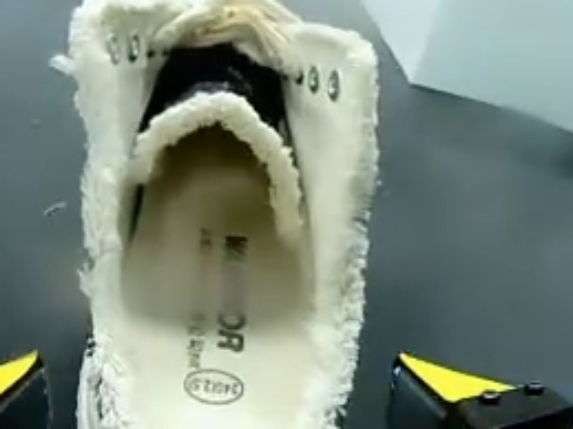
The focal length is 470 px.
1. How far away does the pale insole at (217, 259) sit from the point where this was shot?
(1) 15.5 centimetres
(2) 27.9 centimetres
1
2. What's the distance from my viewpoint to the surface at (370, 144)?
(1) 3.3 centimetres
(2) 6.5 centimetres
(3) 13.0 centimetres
3
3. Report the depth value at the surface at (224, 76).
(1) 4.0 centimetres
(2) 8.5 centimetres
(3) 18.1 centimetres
3
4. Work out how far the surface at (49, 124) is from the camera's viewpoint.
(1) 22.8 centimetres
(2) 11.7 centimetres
1
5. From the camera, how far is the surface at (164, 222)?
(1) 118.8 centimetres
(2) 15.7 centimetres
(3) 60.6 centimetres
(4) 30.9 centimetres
2
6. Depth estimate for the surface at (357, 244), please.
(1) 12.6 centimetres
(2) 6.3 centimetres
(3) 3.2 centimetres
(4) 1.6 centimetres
1
